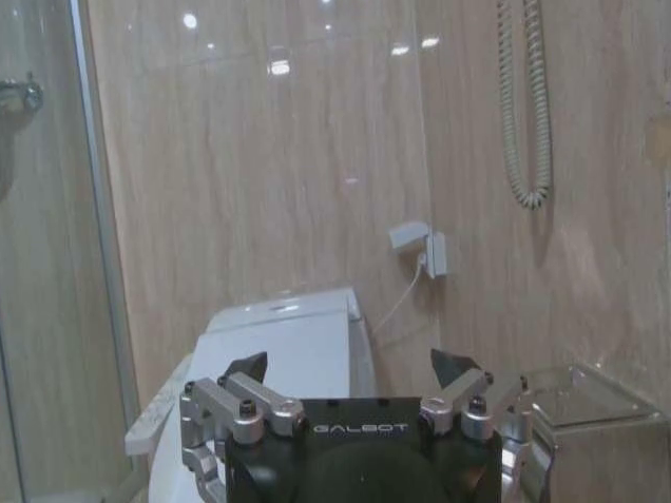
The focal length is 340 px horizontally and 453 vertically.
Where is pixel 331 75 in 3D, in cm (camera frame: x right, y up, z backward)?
(-1.2, 44.0, -112.9)

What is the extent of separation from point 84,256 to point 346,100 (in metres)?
0.923

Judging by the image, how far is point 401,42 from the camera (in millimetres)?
1119

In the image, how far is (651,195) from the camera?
0.335m

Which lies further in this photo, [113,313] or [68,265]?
[113,313]

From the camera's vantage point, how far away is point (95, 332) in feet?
3.567

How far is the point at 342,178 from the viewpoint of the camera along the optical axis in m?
1.138

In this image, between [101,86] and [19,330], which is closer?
[19,330]

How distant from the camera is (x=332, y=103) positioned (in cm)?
113.2

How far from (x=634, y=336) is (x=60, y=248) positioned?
1.252m

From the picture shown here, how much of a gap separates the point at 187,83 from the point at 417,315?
0.963m

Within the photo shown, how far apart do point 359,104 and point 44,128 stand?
3.169 ft

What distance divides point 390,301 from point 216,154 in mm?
695

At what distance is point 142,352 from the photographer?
3.841 ft

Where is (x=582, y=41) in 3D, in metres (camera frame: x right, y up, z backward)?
(0.296, 0.188, -0.399)

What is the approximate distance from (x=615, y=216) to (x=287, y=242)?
92.1cm

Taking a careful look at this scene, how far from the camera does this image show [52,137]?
1.029m

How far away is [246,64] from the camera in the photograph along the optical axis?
1.131m

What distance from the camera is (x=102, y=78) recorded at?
3.713 ft

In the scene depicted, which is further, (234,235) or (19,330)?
(234,235)

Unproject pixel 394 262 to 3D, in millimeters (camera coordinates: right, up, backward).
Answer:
(196, -25, -1131)
